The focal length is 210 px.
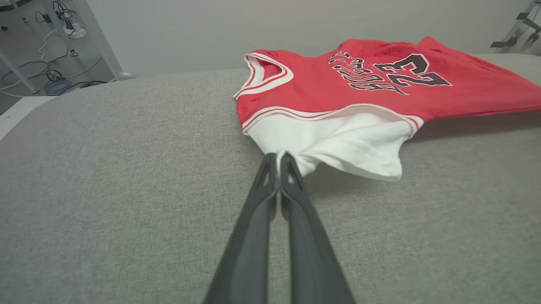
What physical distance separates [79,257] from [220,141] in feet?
0.46

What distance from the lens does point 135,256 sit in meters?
0.14

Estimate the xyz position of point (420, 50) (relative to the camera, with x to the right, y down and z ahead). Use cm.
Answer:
(24.5, -15.2, 32.4)

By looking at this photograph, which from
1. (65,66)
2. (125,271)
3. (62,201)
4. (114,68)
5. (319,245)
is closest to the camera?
(319,245)

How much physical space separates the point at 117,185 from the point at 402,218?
243 millimetres

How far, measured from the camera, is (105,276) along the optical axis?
0.443 ft

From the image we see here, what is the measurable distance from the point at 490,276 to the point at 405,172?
9.2 cm

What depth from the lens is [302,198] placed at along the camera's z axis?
76 millimetres

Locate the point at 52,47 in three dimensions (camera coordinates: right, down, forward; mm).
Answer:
(-1359, -610, 1216)

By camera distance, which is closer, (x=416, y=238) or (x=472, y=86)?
(x=416, y=238)

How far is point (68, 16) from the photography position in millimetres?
1359

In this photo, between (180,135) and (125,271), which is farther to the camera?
(180,135)

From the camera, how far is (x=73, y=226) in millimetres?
157

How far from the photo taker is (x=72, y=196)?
175mm

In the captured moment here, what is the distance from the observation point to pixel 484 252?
14.4cm

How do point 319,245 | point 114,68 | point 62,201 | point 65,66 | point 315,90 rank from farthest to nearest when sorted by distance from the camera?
point 65,66 > point 114,68 > point 315,90 > point 62,201 > point 319,245

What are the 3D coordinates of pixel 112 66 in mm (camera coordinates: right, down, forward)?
(-407, -204, 522)

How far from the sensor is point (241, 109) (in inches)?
8.73

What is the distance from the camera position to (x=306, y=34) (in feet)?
1.74

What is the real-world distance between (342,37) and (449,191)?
50.0 centimetres

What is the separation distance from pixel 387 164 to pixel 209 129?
172 mm

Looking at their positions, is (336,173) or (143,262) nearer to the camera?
(143,262)

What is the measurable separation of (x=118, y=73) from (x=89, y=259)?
0.55m
